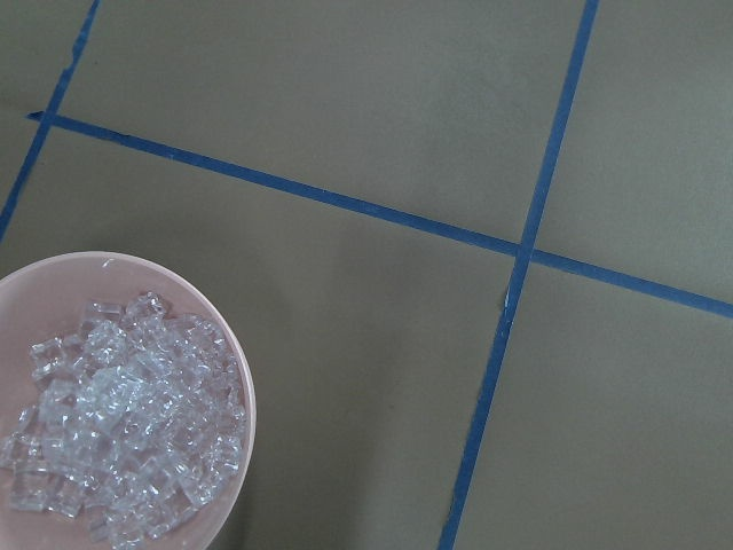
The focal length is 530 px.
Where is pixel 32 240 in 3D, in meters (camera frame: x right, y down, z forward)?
(-0.268, -0.027, 0.423)

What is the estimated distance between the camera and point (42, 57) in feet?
1.48

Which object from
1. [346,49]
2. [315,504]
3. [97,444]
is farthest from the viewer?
[346,49]

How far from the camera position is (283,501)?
381mm

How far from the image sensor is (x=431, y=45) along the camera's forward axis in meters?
0.44

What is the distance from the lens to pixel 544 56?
430 millimetres

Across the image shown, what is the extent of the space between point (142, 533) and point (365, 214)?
26.9 cm

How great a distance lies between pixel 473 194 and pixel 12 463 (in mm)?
378

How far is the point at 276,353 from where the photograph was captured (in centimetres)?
39.9

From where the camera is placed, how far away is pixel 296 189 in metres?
0.42

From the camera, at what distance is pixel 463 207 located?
411 mm

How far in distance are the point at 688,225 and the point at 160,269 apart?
37.8 cm

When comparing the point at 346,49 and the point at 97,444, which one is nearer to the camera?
the point at 97,444

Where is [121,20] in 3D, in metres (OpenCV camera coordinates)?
(-0.211, -0.217, 0.453)

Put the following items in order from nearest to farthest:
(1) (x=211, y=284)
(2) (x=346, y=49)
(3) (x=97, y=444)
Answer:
(3) (x=97, y=444), (1) (x=211, y=284), (2) (x=346, y=49)

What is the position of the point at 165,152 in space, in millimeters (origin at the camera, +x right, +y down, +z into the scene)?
(-164, -98, 430)

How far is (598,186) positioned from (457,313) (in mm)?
148

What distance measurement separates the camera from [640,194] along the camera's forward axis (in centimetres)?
40.7

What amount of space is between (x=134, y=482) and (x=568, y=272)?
340 mm

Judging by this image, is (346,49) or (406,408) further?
(346,49)

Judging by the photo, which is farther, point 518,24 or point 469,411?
point 518,24

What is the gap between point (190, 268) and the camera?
413 mm

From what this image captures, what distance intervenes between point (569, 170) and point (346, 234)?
18.1 cm
